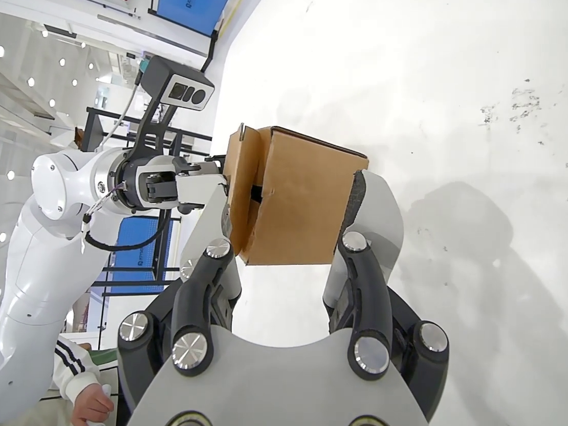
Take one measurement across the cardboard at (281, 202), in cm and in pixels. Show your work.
Real span ≈ 8.1 cm
Edges: (262, 264), (304, 135)
Apparent span = √((304 - 262)² + (264 - 135)²) = 136 px
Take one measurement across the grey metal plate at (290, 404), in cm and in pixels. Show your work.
Real span ≈ 5.6 cm
Edges: (145, 394), (411, 394)
Apparent span = 411 - 145 = 266 px
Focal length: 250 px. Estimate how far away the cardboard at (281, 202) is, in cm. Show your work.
Distance = focal length · real span / apparent span = 250 · 8.1 / 136 = 14.9 cm
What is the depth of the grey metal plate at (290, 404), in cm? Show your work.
Distance = focal length · real span / apparent span = 250 · 5.6 / 266 = 5.3 cm
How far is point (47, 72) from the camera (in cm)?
373.3
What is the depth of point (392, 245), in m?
0.090
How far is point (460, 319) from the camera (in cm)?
11.3
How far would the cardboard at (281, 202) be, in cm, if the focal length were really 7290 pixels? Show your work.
Distance = focal length · real span / apparent span = 7290 · 8.1 / 136 = 434.2 cm
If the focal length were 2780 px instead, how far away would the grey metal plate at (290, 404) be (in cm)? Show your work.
Distance = focal length · real span / apparent span = 2780 · 5.6 / 266 = 58.5 cm
